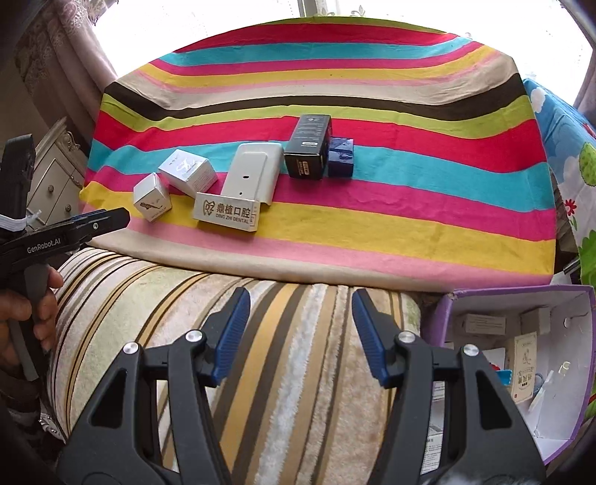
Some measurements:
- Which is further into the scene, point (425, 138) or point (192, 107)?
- point (192, 107)
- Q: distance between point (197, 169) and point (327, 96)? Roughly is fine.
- roughly 27cm
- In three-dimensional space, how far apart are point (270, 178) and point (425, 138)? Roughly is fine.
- roughly 23cm
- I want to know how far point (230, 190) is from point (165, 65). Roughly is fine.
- roughly 57cm
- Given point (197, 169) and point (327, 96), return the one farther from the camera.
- point (327, 96)
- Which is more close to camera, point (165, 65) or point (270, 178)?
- point (270, 178)
